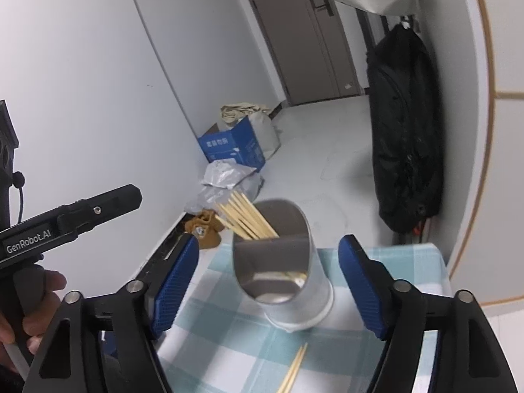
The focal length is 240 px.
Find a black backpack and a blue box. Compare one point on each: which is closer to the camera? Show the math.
Black backpack: at (405, 99), depth ≈ 33.7 cm
Blue box: at (238, 142), depth ≈ 144.7 cm
Compare the depths: 33.7 < 144.7
Closer to the camera: black backpack
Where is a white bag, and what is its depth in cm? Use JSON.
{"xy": [262, 125], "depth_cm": 164.2}
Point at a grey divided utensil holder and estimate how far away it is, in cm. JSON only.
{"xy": [300, 307], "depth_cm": 26.4}
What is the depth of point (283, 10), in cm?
203.2
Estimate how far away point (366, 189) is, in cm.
112.3
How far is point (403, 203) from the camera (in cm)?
45.1
